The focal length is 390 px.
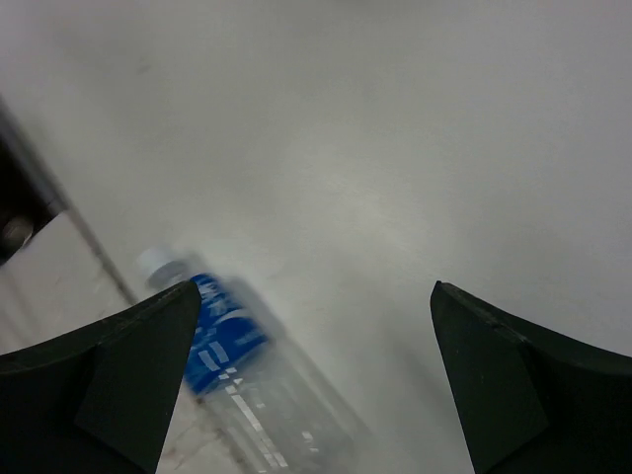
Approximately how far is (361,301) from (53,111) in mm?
370

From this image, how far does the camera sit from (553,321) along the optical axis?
0.280 m

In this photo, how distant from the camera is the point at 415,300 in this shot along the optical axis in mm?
301

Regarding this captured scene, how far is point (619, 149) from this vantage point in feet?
0.958

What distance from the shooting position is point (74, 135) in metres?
0.390

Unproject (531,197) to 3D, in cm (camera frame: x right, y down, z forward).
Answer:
(16.9, -3.0, 29.8)

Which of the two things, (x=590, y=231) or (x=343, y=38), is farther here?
(x=343, y=38)

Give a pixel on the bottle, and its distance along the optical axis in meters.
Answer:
[232, 365], 0.288 meters

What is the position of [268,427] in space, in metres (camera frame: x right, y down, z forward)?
(-0.035, 0.150, 0.304)

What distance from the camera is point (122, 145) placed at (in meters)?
0.376

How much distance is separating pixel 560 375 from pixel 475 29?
34.3cm

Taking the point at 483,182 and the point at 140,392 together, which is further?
the point at 483,182

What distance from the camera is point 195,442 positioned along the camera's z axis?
12.33 inches

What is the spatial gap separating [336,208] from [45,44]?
0.373 m

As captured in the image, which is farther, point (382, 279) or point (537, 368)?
point (382, 279)

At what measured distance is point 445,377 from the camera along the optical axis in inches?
11.31

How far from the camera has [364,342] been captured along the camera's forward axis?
303 millimetres

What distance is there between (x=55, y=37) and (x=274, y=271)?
1.183 ft
